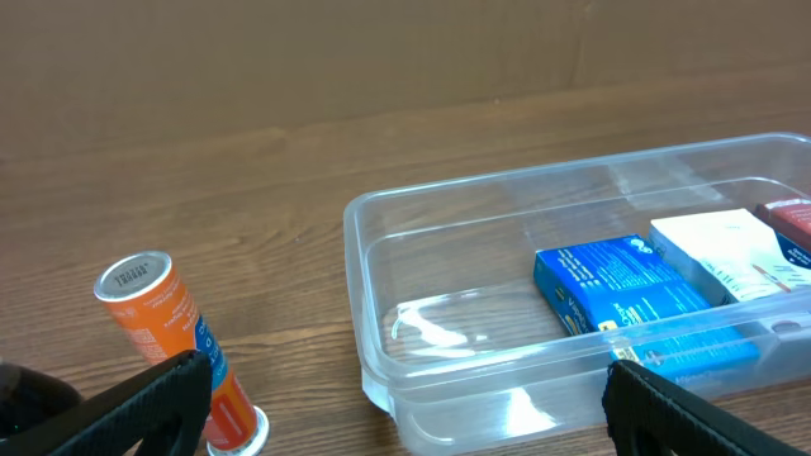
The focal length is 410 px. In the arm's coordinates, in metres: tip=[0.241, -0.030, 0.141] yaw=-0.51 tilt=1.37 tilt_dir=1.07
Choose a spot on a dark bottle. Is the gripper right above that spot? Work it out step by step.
Dark bottle: at (38, 397)
Where the gripper would land: below the picture
Error right in the picture ~ -0.176 m
Error up in the picture ~ 0.047 m
Picture right, in the arm's axes = (cos(yaw), sin(yaw)) = (cos(-0.51), sin(-0.51)) = (0.873, -0.488)
Picture up, in the arm's axes = (-sin(yaw), cos(yaw)) = (0.488, 0.873)
Move = error right * picture right + error up * picture up = -0.176 * (0.873, -0.488) + 0.047 * (0.488, 0.873) = (-0.131, 0.127) m
Target = tip + move = (0.241, -0.030) + (-0.131, 0.127) = (0.110, 0.097) m
Length of the move = sqrt((-0.131)**2 + 0.127**2) = 0.182 m
Lined up (within 0.02 m)? 0.182 >= 0.02, so no
